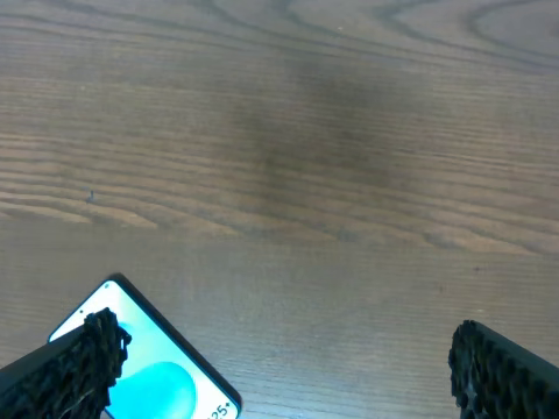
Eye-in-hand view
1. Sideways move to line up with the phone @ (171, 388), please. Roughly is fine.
left by 9 cm
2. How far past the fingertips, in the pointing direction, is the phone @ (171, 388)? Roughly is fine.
about 14 cm
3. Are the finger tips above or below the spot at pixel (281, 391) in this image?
above
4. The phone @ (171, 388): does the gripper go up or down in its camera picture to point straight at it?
down
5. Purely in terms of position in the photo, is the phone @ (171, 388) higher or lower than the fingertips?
lower
